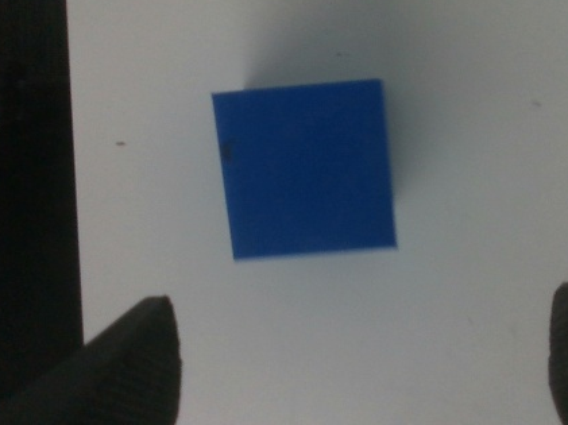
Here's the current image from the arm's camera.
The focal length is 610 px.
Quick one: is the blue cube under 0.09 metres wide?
Yes

